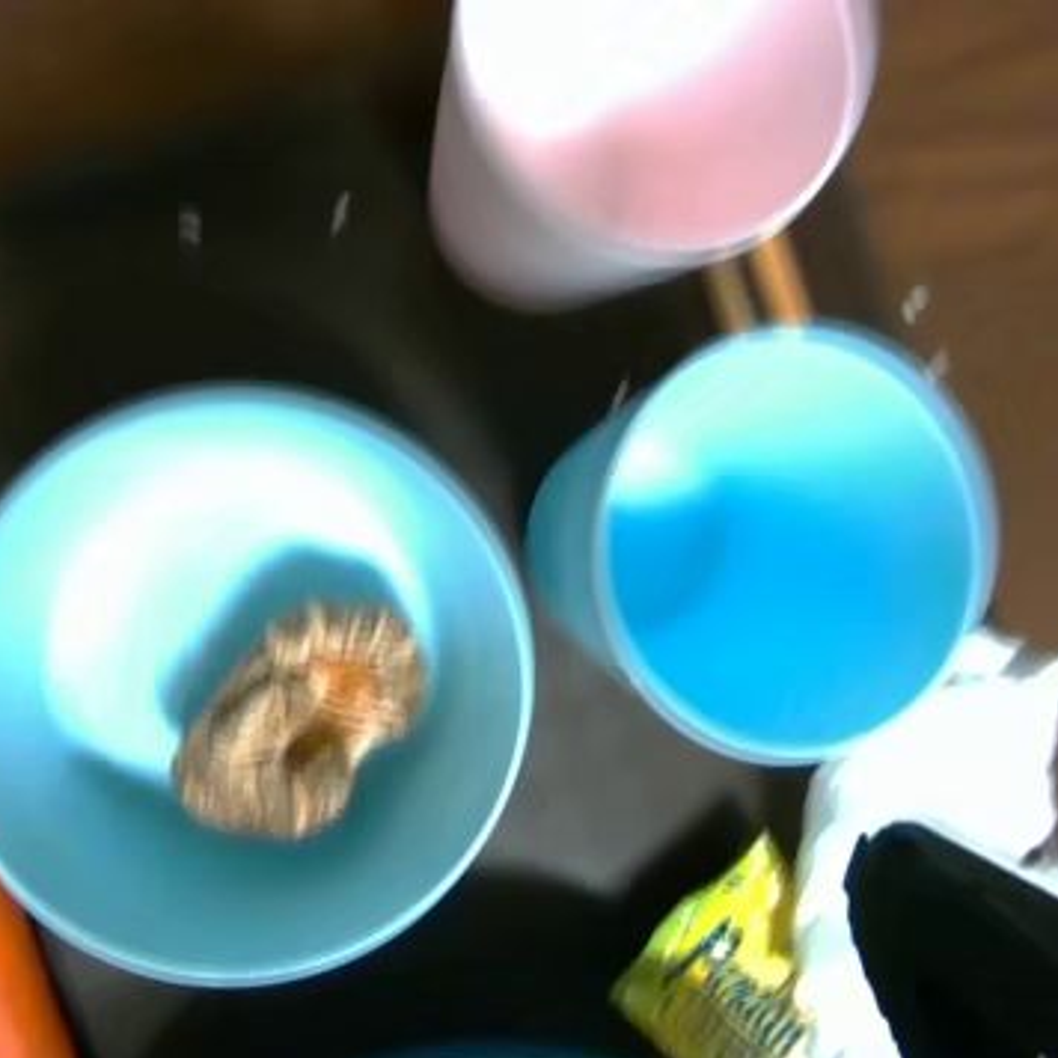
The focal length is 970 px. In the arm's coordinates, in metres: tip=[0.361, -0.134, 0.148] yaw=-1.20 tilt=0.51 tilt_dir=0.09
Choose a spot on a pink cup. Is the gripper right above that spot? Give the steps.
Pink cup: pixel (646, 117)
Where the gripper would land: (309, 706)
Offset right in the picture ≈ 0.059 m
Offset up in the picture ≈ 0.118 m
Picture right, in the arm's axes = (cos(yaw), sin(yaw)) = (cos(-1.20), sin(-1.20)) = (0.362, -0.932)
Picture up, in the arm's axes = (-sin(yaw), cos(yaw)) = (0.932, 0.362)
Move = offset right * picture right + offset up * picture up = 0.059 * (0.362, -0.932) + 0.118 * (0.932, 0.362) = (0.131, -0.012) m
New position = tip + move = (0.361, -0.134) + (0.131, -0.012) = (0.492, -0.146) m
Length of the move = sqrt(0.131^2 + (-0.012)^2) = 0.132 m
Lined up (within 0.02 m)? 0.132 >= 0.02, so no
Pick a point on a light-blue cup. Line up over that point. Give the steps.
Light-blue cup: pixel (765, 533)
Where the gripper would land: (309, 706)
Offset right in the picture ≈ 0.106 m
Offset up in the picture ≈ 0.040 m
Picture right, in the arm's axes = (cos(yaw), sin(yaw)) = (cos(-1.20), sin(-1.20)) = (0.362, -0.932)
Picture up, in the arm's axes = (-sin(yaw), cos(yaw)) = (0.932, 0.362)
Move = offset right * picture right + offset up * picture up = 0.106 * (0.362, -0.932) + 0.040 * (0.932, 0.362) = (0.076, -0.084) m
New position = tip + move = (0.361, -0.134) + (0.076, -0.084) = (0.437, -0.218) m
Length of the move = sqrt(0.076^2 + (-0.084)^2) = 0.113 m
Lined up already (within 0.02 m)? 0.113 >= 0.02, so no
